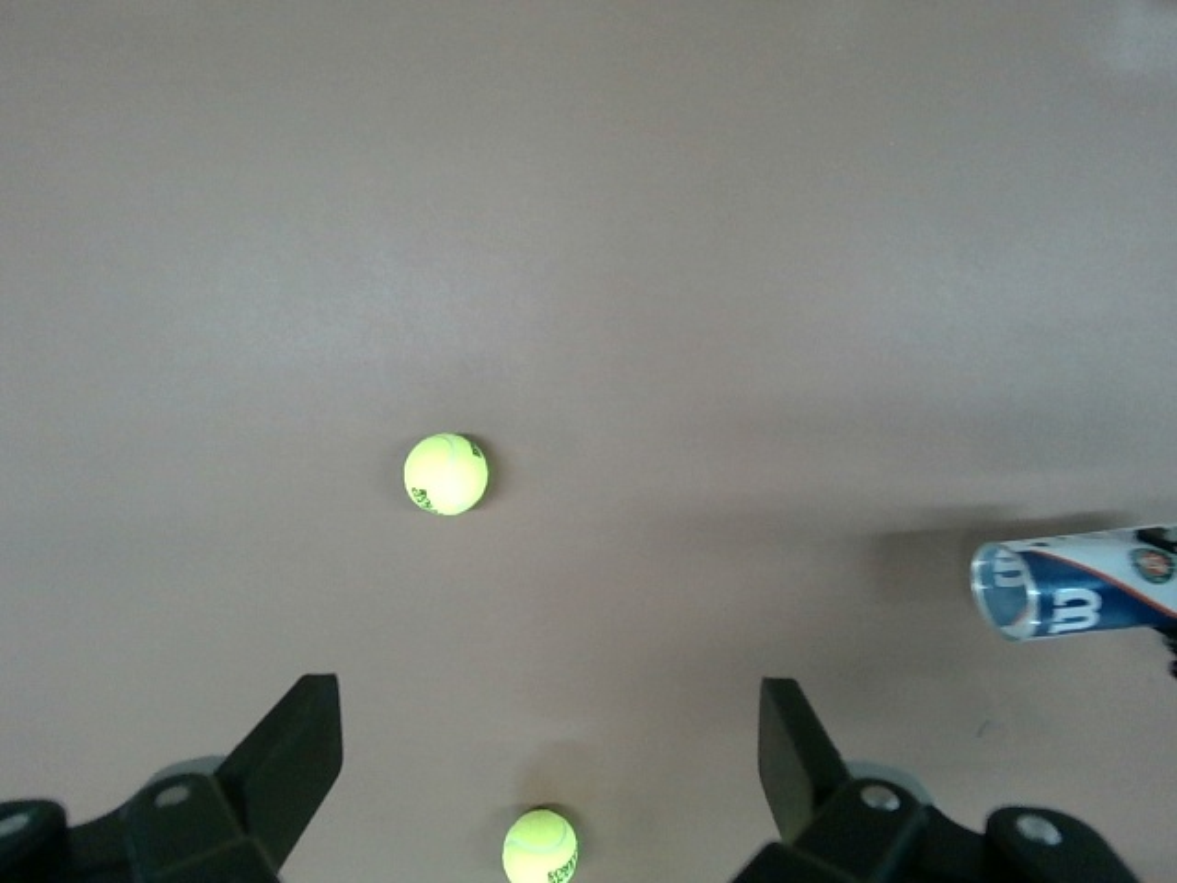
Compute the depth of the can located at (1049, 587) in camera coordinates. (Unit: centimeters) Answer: 50.8 centimeters
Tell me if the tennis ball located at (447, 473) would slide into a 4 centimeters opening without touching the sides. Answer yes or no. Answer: no
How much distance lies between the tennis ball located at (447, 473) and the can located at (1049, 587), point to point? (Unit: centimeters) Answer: 46.0 centimeters
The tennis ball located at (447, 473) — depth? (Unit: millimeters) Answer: 584 millimeters
